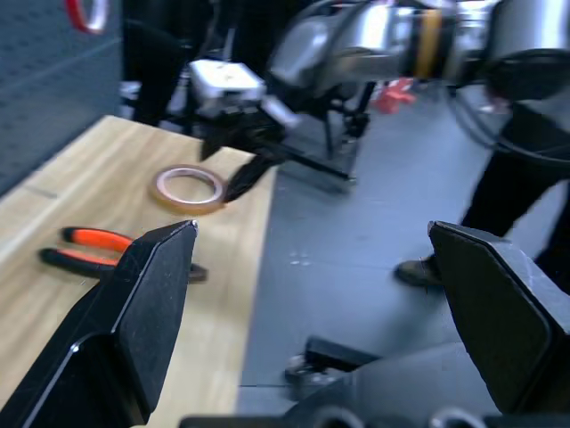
1. Out of point column 28, row 308 and point column 157, row 218, which one is the farther away? Reply in plain English.
In this photo, of point column 28, row 308 and point column 157, row 218, the more distant one is point column 157, row 218.
2. Out of point column 560, row 73 and point column 89, row 255, which one is the farther away? Reply in plain English.
In this photo, of point column 560, row 73 and point column 89, row 255, the more distant one is point column 89, row 255.
3. Out of point column 203, row 296 and point column 151, row 309, which one is the farther away? Reply in plain English.
In this photo, of point column 203, row 296 and point column 151, row 309, the more distant one is point column 203, row 296.
4. How far back from the lens is point column 66, row 259? I need it in millimeters. Reply in plain English.
Seen from the camera, point column 66, row 259 lies at a depth of 320 millimetres.
5. How far is point column 89, row 255 away from point column 66, row 259? I need it in millimeters. Reply in plain English.
The straight-line distance between point column 89, row 255 and point column 66, row 259 is 21 millimetres.
